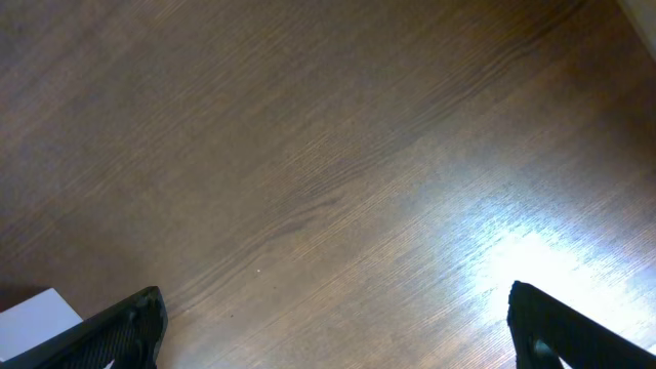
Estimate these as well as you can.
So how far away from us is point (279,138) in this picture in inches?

14.8

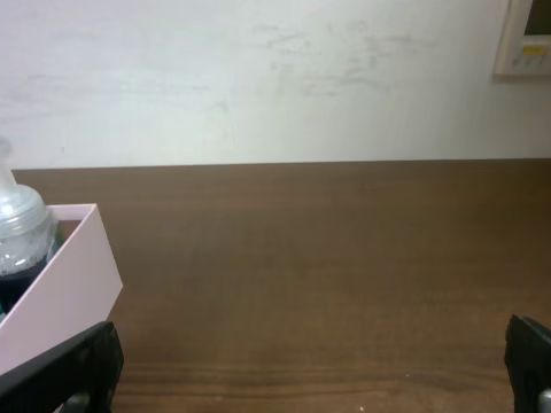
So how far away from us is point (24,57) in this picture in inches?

22.0

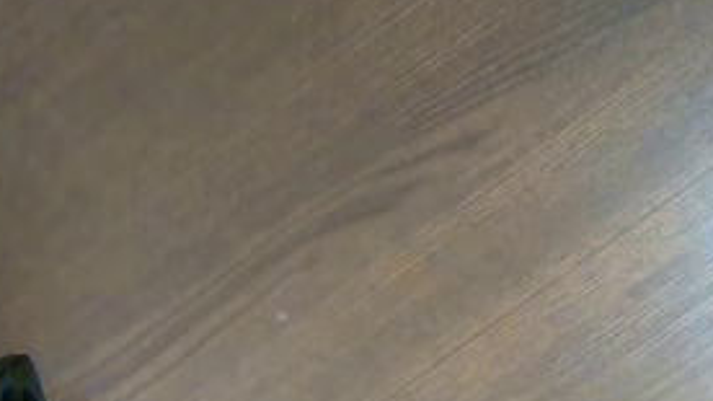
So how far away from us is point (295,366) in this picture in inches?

16.2

